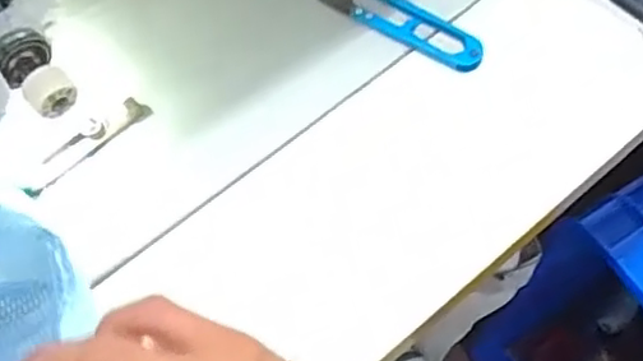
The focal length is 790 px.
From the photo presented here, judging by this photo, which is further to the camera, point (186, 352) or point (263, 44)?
point (263, 44)

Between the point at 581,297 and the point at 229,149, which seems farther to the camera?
the point at 581,297

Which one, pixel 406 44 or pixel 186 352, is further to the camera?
pixel 406 44

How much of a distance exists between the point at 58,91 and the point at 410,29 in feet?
0.775

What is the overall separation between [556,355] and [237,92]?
784 millimetres

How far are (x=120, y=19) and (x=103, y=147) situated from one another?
78 millimetres

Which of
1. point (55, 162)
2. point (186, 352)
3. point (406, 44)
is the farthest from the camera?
point (406, 44)

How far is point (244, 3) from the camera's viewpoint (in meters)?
0.475

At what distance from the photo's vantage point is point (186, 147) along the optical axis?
1.437 feet

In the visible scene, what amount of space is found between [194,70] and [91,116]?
2.57 inches

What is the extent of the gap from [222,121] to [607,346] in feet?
2.716

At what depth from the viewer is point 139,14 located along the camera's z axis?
1.495 feet

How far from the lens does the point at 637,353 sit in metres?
1.071

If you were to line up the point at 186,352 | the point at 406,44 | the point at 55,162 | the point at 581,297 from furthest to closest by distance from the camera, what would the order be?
the point at 581,297 → the point at 406,44 → the point at 55,162 → the point at 186,352

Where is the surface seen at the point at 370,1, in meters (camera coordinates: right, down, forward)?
(0.029, -0.107, 0.477)

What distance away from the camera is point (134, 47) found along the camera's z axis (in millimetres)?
447

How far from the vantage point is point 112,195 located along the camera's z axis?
421mm

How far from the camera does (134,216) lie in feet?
1.383

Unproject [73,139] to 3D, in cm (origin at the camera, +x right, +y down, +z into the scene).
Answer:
(-13.4, -2.2, 42.1)

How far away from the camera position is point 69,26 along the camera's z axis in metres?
0.438

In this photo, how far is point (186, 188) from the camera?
1.417 ft

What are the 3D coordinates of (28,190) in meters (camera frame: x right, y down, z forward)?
(-0.154, 0.005, 0.409)
